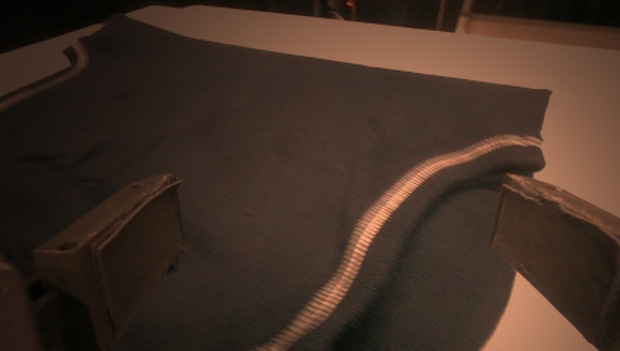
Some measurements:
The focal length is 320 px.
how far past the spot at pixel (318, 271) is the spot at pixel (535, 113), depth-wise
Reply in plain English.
The distance from the camera to the spot at pixel (535, 113) exceeds that to the spot at pixel (318, 271) by 5.8 cm.
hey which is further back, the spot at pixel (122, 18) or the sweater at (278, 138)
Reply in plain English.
Of the pair the spot at pixel (122, 18) and the sweater at (278, 138), the one farther out is the spot at pixel (122, 18).
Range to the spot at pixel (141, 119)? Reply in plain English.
The estimated depth of the spot at pixel (141, 119) from the camera is 27.0 cm.
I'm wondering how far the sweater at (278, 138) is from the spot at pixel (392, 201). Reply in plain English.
A straight line from the spot at pixel (392, 201) to the sweater at (278, 138) would be 10.2 cm long.
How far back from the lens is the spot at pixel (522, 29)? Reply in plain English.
The camera sees the spot at pixel (522, 29) at a depth of 137.7 cm.
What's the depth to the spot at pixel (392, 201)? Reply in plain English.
Seen from the camera, the spot at pixel (392, 201) lies at a depth of 18.0 cm.
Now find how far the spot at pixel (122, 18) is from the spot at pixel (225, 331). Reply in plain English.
The vector from the spot at pixel (225, 331) to the spot at pixel (122, 18) has a length of 43.5 cm.
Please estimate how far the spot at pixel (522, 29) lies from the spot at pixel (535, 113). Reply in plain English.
The estimated distance from the spot at pixel (535, 113) to the spot at pixel (522, 29) is 152.2 cm.
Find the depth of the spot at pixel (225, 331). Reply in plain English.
In camera coordinates, the spot at pixel (225, 331) has a depth of 13.5 cm.
